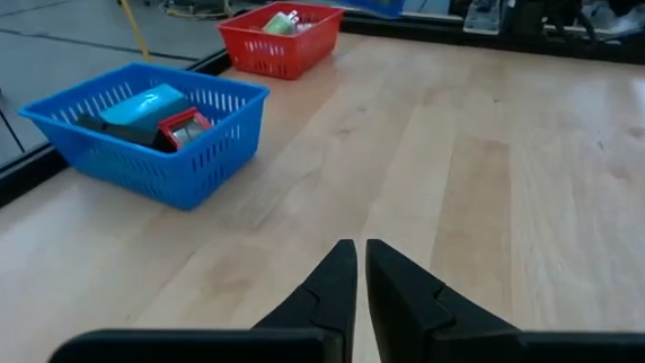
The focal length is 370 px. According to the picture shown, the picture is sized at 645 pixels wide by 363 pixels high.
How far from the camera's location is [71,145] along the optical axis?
266 millimetres

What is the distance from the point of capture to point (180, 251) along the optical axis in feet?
0.762

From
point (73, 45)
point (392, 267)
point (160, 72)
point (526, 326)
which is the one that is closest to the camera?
point (392, 267)

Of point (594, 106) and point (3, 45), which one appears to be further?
point (3, 45)

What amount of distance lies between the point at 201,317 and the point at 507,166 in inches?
10.28

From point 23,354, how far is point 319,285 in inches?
7.54

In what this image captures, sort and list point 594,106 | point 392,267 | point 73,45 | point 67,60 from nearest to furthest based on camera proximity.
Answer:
1. point 392,267
2. point 594,106
3. point 67,60
4. point 73,45

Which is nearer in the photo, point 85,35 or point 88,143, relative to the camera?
point 88,143

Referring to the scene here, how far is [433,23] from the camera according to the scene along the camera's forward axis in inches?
23.16

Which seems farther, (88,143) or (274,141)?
(274,141)

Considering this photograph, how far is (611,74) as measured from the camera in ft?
1.513

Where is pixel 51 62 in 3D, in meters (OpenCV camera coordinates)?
(-2.098, -0.919, 2.824)

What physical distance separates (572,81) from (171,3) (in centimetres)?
428.2

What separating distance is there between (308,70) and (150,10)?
421.3 centimetres

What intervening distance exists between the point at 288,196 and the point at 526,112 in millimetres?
276

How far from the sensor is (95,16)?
12.657 feet

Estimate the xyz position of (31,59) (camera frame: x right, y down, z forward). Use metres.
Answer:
(-2.311, -0.969, 2.895)

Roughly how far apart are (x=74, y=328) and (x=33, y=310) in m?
0.031

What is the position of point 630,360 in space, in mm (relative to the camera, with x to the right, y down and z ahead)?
(30, 17, 35)

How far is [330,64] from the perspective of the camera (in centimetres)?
49.5

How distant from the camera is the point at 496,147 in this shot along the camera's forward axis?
1.079 feet

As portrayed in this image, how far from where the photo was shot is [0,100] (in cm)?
231.6

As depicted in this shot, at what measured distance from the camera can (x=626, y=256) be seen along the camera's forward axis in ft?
0.742
